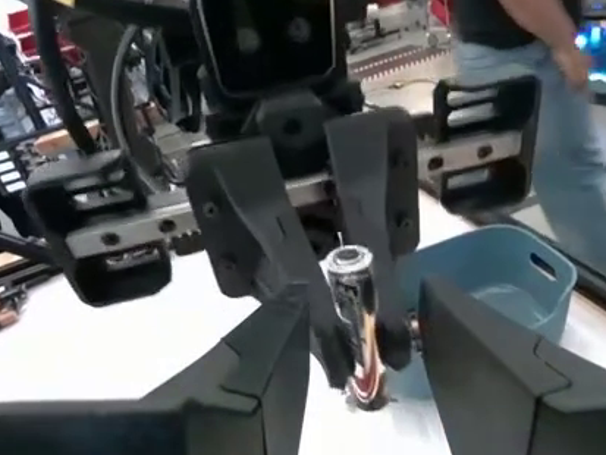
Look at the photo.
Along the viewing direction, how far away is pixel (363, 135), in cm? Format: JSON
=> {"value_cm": 15.5}
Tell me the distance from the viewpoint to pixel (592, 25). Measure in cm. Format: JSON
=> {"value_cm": 301.8}
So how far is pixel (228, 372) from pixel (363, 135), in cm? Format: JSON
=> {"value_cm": 10.7}
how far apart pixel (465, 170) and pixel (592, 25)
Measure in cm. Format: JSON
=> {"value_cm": 362.0}
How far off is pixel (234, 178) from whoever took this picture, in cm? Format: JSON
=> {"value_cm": 15.1}
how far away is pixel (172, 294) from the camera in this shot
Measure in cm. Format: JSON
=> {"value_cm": 57.6}
